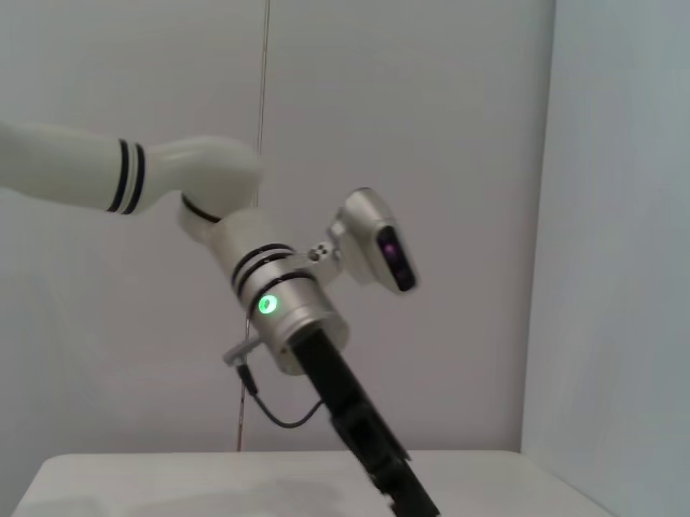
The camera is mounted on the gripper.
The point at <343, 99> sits 78.9 centimetres from the camera.
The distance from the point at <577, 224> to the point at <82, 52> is 58.8 centimetres.
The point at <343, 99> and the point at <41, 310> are 42.3 centimetres apart.
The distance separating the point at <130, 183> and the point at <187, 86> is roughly 31.4 centimetres.
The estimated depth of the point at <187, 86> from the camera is 75.1 centimetres.
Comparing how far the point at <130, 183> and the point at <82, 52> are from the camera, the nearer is the point at <130, 183>.
